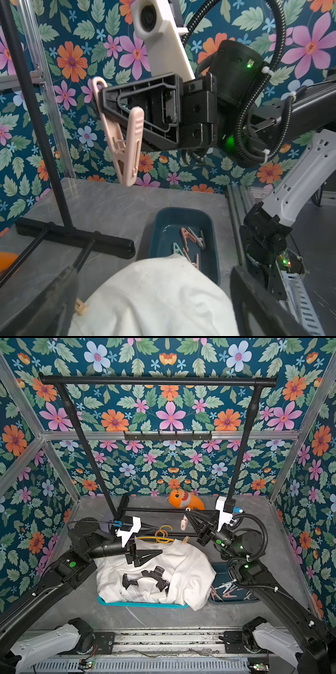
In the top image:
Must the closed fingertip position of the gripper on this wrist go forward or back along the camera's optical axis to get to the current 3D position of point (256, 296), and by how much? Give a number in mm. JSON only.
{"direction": "back", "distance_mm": 24}

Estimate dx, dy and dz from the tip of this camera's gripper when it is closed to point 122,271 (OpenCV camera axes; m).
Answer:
(-0.080, 0.131, 0.251)

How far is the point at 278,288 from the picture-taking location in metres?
0.457

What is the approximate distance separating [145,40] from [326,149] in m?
0.381

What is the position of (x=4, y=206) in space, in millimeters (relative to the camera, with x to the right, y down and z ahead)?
(-539, 116, 582)

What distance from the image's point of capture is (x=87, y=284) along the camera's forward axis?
0.449m

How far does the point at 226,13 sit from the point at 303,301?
2.279 ft

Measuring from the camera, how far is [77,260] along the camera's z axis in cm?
48.0

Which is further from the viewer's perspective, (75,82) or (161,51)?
(75,82)

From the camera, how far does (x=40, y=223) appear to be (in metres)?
0.556

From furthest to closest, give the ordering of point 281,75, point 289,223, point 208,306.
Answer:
point 281,75, point 289,223, point 208,306

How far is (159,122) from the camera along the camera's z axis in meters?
0.178

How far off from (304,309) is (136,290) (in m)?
0.387

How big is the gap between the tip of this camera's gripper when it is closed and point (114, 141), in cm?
9.8

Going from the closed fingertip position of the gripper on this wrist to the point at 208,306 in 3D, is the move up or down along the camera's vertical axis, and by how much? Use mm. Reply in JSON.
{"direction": "down", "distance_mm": 154}

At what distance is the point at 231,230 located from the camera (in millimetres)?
618

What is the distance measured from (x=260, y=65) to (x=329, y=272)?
0.555 metres

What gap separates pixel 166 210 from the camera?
588 millimetres

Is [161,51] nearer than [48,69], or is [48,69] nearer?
[161,51]

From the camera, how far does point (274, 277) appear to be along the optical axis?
466mm

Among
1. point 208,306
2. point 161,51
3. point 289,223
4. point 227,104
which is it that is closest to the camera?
point 161,51

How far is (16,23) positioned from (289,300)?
1027 mm

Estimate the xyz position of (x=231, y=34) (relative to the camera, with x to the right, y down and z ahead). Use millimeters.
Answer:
(174, -349, 538)

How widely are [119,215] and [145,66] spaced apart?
0.478 m

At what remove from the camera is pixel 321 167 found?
0.379 metres

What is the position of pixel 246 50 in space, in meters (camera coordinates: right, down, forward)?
(0.085, -0.119, 0.210)

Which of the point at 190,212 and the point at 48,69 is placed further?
the point at 48,69
